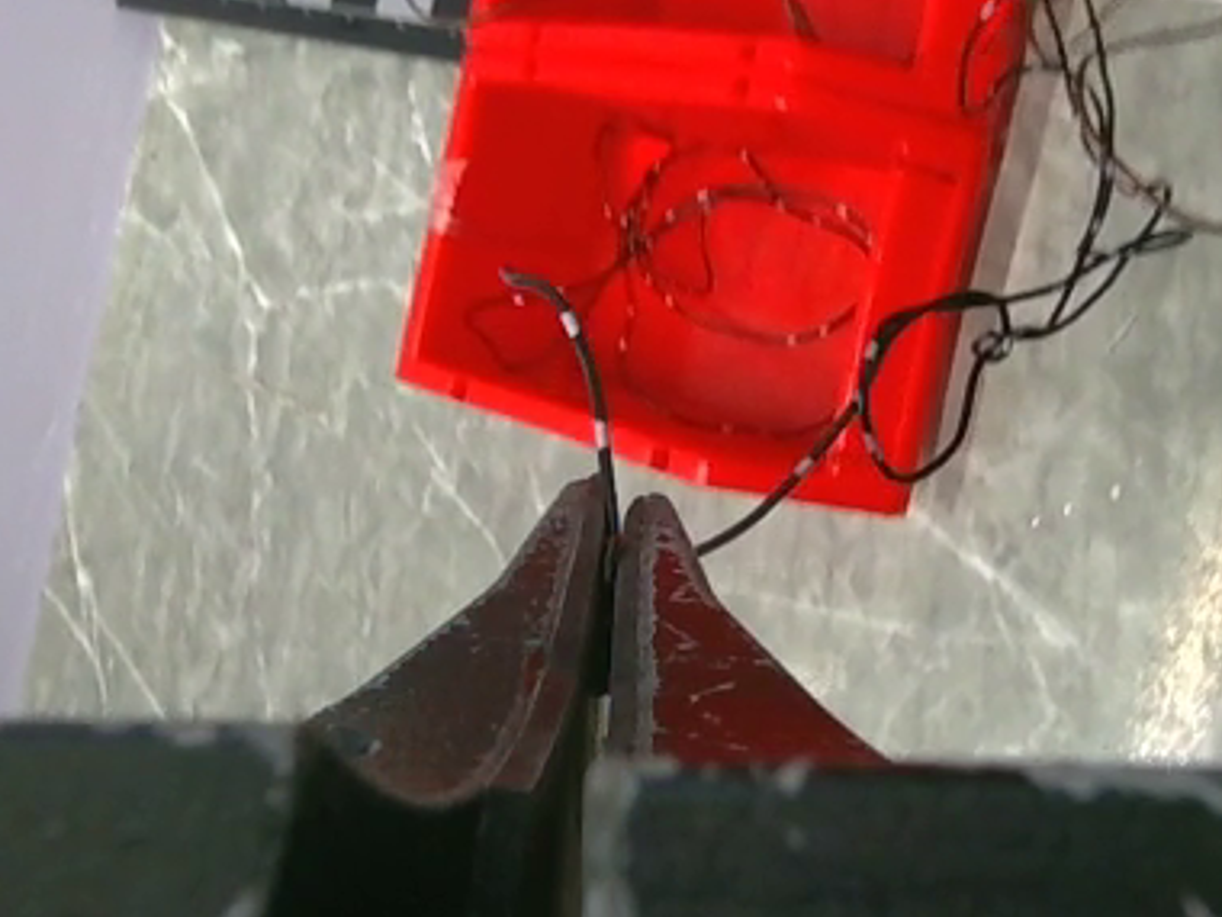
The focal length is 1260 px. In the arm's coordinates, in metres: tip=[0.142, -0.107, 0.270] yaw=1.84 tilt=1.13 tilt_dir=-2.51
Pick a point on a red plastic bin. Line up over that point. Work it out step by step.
Red plastic bin: pixel (731, 217)
Spot straight below the gripper: (1211, 539)
Offset right in the picture: about -0.161 m
Offset up in the picture: about 0.115 m
Picture right, in the arm's axes = (cos(yaw), sin(yaw)) = (cos(1.84), sin(1.84)) = (-0.266, 0.964)
Picture up, in the arm's axes = (-sin(yaw), cos(yaw)) = (-0.964, -0.266)
Move = offset right * picture right + offset up * picture up = -0.161 * (-0.266, 0.964) + 0.115 * (-0.964, -0.266) = (-0.068, -0.186) m
Target = tip + move = (0.142, -0.107) + (-0.068, -0.186) = (0.074, -0.293) m
Length of the move = sqrt((-0.068)^2 + (-0.186)^2) = 0.198 m
Lined up before moving (within 0.02 m)? 0.198 >= 0.02, so no
